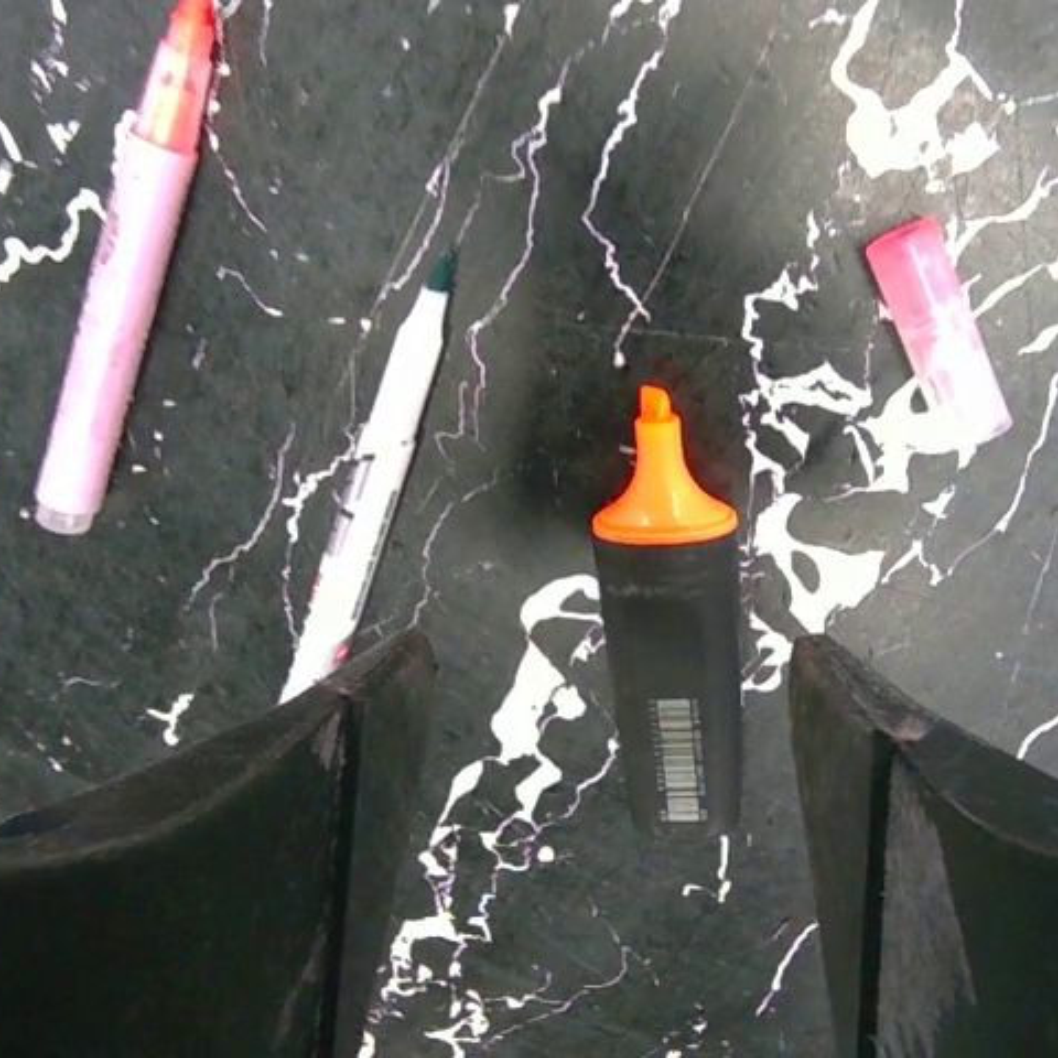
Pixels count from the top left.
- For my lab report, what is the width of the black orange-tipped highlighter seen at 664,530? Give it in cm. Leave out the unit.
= 2.6
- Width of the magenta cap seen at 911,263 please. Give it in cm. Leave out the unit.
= 1.3
